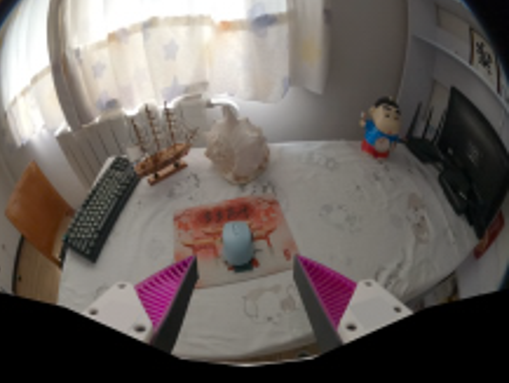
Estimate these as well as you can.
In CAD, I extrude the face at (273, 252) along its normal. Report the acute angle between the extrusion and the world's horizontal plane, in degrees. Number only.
89
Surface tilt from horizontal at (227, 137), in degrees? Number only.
51
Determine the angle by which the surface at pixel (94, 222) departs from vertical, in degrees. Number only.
86
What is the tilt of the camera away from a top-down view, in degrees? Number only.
42
